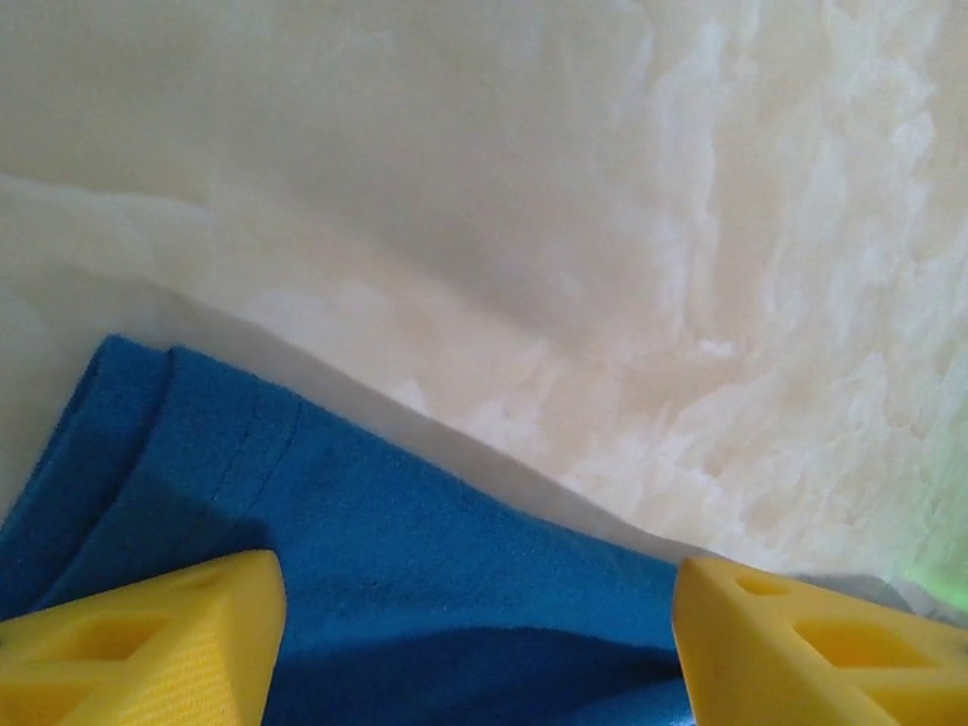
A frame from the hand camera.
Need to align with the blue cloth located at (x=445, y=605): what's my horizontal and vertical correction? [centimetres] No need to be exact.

You'd go 1 centimetre left and 2 centimetres down.

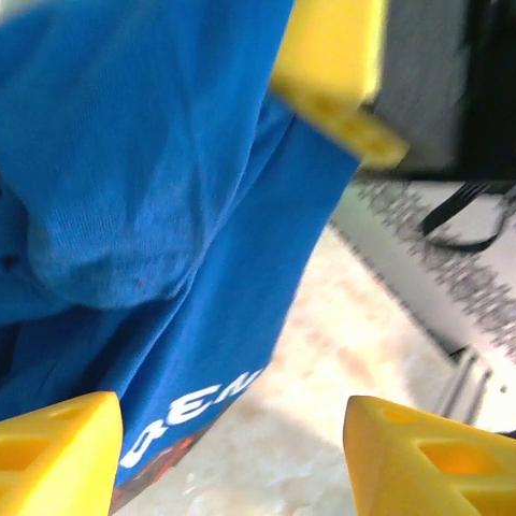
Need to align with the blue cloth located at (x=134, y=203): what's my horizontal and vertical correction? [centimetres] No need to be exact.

You'd go 2 centimetres left and 4 centimetres up.

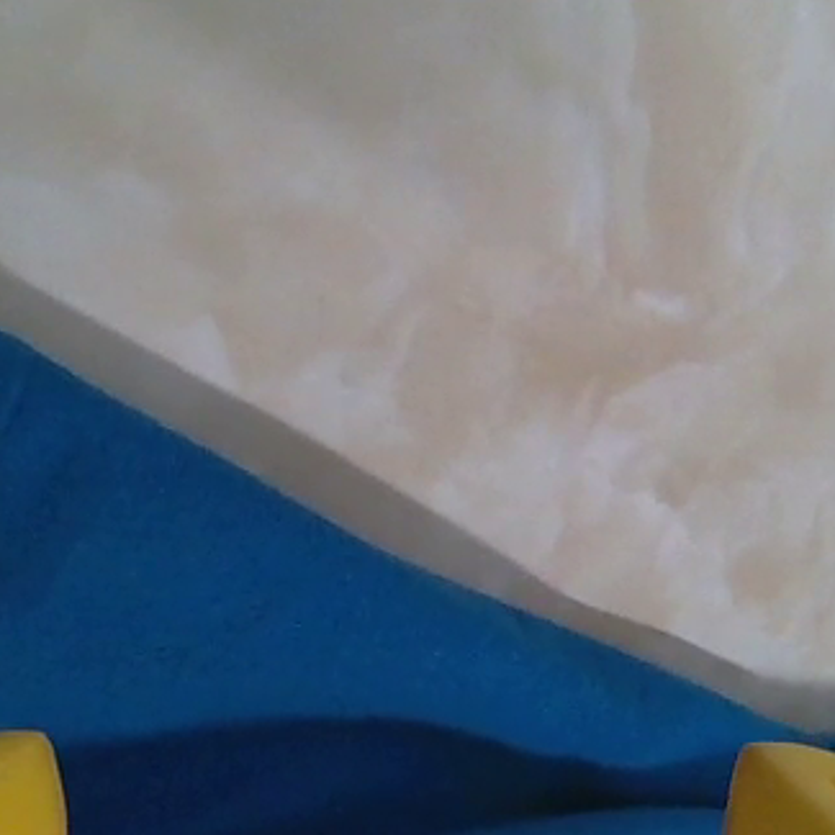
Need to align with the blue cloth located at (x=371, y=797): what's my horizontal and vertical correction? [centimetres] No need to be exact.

You'd go 0 centimetres left and 5 centimetres down.

